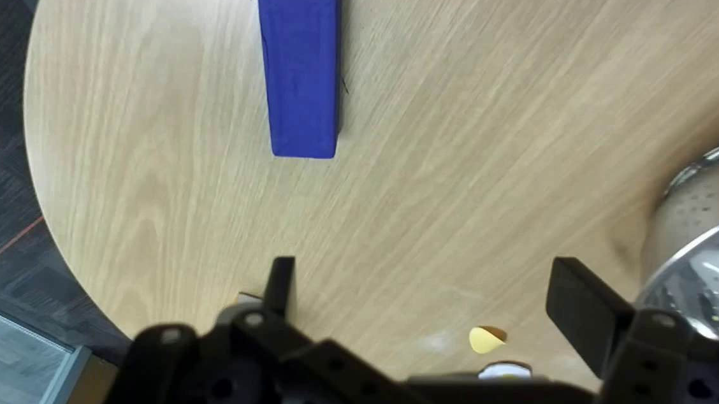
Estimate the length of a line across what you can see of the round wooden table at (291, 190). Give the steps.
Real size ~ 56.1 cm
Opposite edges: (36, 190), (658, 190)
Size in pixels = 658 - 36 = 622 px
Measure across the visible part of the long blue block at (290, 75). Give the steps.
Real size ~ 5.3 cm
Opposite edges: (264, 75), (340, 75)
Size in pixels = 340 - 264 = 76 px
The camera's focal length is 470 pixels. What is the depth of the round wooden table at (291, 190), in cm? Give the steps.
Depth = focal length * real size / size in pixels = 470 * 56.1 / 622 = 42.4 cm
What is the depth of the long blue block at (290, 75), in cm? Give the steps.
Depth = focal length * real size / size in pixels = 470 * 5.3 / 76 = 32.8 cm
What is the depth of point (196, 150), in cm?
40.1
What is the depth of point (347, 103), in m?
0.366
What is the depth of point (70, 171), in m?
0.417
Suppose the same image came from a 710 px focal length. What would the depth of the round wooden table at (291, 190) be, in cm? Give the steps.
Depth = focal length * real size / size in pixels = 710 * 56.1 / 622 = 64.0 cm
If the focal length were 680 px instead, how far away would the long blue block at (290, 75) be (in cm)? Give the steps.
Depth = focal length * real size / size in pixels = 680 * 5.3 / 76 = 47.4 cm
